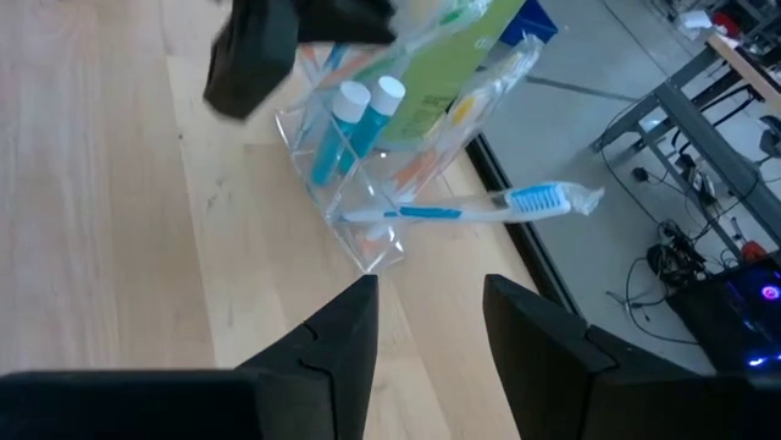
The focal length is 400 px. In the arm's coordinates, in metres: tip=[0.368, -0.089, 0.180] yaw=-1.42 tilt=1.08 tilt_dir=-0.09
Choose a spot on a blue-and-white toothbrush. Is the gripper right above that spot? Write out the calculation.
Blue-and-white toothbrush: at (476, 208)
Spot straight below the gripper: (291, 421)
Gap right in the image ≈ 0.068 m
Gap up in the image ≈ 0.097 m
Image right, in the arm's axes = (cos(yaw), sin(yaw)) = (cos(-1.42), sin(-1.42)) = (0.150, -0.989)
Image up, in the arm's axes = (-sin(yaw), cos(yaw)) = (0.989, 0.150)
Move = gap right · image right + gap up · image up = 0.068 · (0.150, -0.989) + 0.097 · (0.989, 0.150) = (0.106, -0.053) m
Target = tip + move = (0.368, -0.089) + (0.106, -0.053) = (0.474, -0.142) m
Distance to move = √(0.106² + (-0.053)²) = 0.119 m
Lined up (within 0.02 m)? 0.119 ≥ 0.02, so no
